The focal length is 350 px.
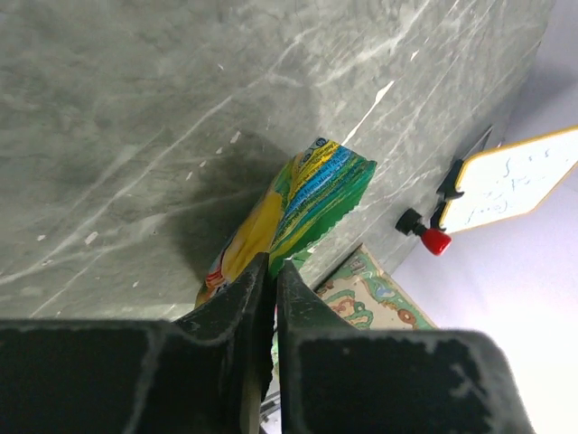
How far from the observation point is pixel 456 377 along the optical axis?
0.03m

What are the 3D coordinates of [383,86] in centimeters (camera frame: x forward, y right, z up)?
(25.7, 7.0, 9.7)

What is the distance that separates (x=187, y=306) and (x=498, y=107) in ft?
1.84

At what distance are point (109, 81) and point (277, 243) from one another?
84mm

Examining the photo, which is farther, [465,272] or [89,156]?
[465,272]

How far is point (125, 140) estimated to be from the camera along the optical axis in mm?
139

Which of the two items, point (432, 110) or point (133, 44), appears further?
point (432, 110)

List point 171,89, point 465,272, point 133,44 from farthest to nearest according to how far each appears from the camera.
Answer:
point 465,272, point 171,89, point 133,44

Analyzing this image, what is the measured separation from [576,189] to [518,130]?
0.18m

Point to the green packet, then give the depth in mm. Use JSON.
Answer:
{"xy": [302, 203], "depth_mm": 148}

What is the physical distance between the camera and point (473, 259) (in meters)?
0.80

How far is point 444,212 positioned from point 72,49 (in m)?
0.64

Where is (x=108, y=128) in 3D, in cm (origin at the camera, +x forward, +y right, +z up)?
(13.2, -6.7, 3.4)

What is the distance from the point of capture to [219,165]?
0.19 m

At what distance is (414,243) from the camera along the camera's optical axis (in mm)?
767

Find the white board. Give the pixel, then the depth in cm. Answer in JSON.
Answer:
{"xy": [515, 180], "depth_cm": 58.2}

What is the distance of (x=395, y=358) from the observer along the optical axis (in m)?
0.04

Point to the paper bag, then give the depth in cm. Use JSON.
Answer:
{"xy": [366, 298], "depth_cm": 40.2}

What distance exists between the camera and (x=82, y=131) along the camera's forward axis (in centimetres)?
12.5

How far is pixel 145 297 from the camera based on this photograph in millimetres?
209
